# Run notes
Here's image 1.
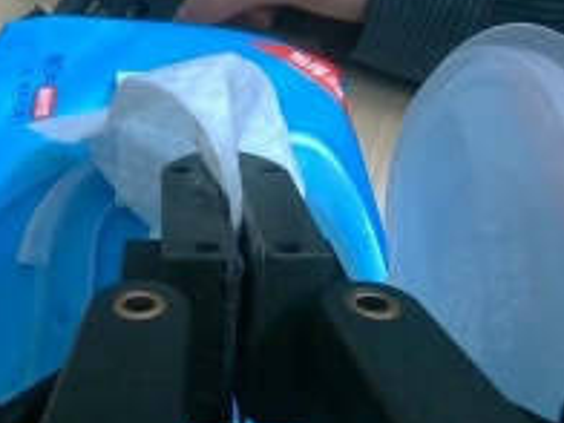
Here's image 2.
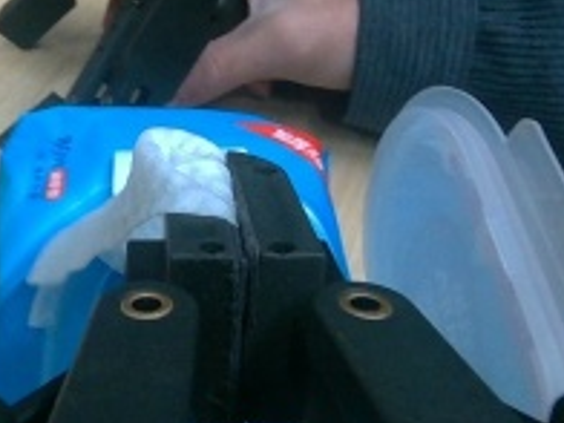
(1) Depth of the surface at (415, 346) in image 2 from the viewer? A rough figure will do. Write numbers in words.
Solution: seven centimetres
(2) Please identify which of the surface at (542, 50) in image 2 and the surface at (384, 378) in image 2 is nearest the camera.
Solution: the surface at (384, 378) in image 2
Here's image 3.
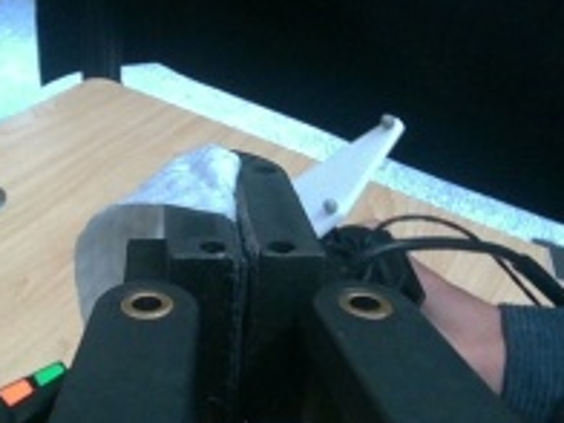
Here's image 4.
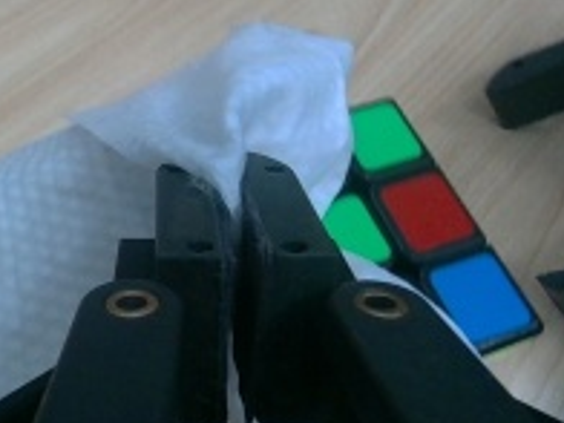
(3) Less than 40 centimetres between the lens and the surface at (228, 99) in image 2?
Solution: yes
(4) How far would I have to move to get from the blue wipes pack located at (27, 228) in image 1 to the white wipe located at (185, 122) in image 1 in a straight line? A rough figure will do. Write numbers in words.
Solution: five centimetres
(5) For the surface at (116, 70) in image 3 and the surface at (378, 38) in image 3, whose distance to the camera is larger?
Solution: the surface at (116, 70) in image 3
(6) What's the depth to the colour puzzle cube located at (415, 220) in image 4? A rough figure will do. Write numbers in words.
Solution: seventeen centimetres
